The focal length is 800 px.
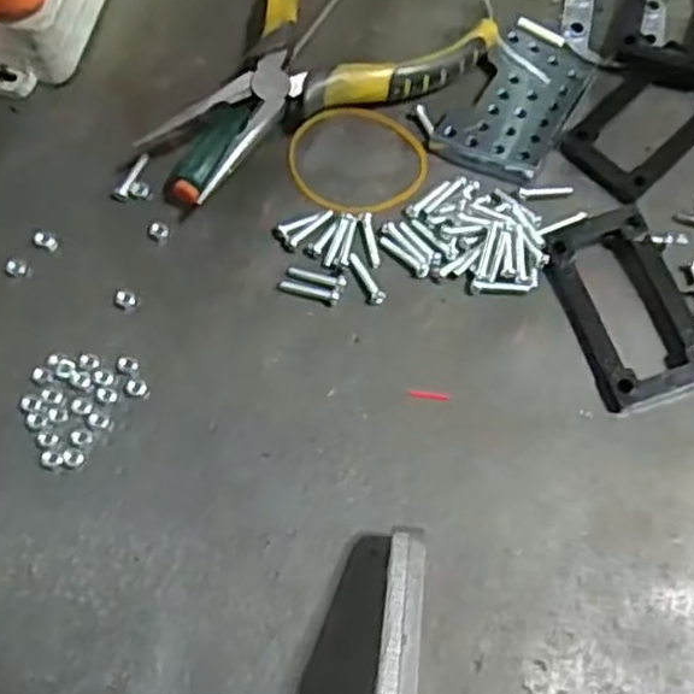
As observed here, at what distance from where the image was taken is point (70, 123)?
1.129 feet

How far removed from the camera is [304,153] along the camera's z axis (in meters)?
0.336

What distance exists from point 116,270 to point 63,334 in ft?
0.106

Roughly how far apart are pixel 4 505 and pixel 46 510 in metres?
0.015

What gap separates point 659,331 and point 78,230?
0.759ft

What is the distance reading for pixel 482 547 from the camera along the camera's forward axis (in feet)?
0.896

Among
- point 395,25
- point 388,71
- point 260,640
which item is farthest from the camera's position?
point 395,25

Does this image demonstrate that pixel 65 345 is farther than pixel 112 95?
No

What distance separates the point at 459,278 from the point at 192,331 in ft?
0.346

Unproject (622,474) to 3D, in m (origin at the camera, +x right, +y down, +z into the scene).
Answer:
(0.099, 0.046, 0.285)

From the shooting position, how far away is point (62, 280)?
313 mm

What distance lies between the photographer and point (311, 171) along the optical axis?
1.093ft

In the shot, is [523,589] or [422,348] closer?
[523,589]

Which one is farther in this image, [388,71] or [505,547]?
[388,71]

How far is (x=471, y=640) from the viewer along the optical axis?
0.859 feet

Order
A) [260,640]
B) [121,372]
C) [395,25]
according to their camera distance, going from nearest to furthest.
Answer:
[260,640]
[121,372]
[395,25]

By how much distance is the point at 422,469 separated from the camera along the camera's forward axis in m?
0.285

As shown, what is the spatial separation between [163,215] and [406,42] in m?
0.138

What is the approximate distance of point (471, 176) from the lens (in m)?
0.331

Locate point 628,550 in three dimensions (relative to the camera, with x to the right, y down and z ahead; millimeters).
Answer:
(98, 70, 273)

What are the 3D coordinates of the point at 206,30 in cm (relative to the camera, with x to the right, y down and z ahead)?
(-6.2, -14.1, 36.5)

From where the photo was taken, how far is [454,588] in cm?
26.8

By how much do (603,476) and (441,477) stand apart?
2.30 inches
